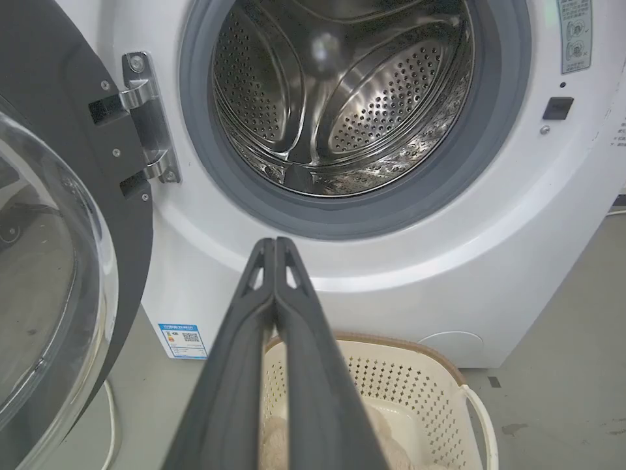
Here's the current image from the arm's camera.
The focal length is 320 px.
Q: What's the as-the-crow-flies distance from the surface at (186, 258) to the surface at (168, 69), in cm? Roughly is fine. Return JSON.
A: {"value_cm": 24}
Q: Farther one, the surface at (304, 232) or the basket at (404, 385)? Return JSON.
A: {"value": "basket at (404, 385)"}
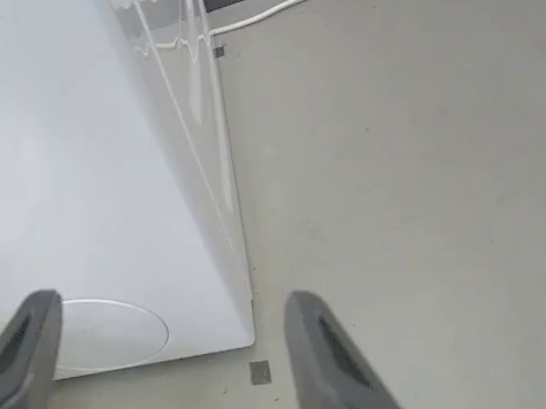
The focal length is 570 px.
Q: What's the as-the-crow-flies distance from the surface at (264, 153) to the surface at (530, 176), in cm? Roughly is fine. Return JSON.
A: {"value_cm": 24}
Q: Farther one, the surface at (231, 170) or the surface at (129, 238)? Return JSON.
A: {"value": "surface at (231, 170)"}
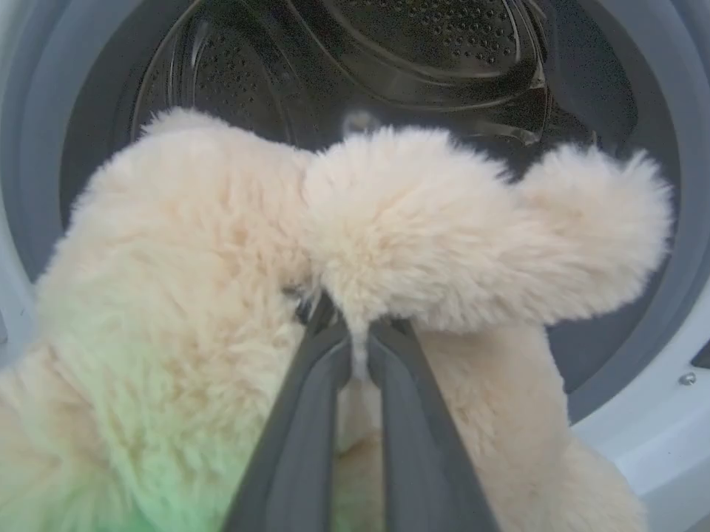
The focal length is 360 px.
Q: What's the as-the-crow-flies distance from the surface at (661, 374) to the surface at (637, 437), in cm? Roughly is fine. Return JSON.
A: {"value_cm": 6}
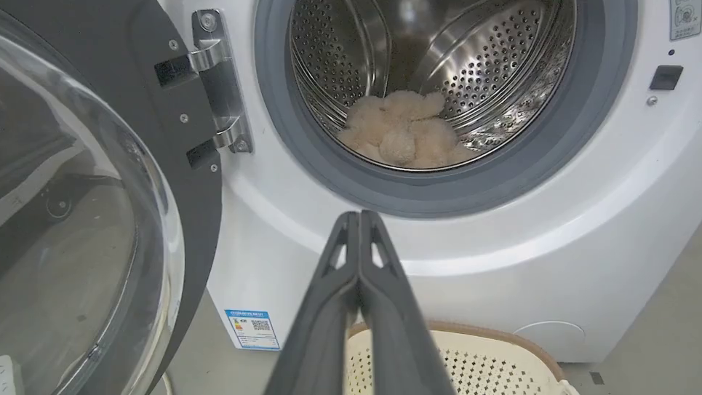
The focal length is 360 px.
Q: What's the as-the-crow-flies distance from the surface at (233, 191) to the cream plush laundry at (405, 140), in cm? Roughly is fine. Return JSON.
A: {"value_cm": 27}
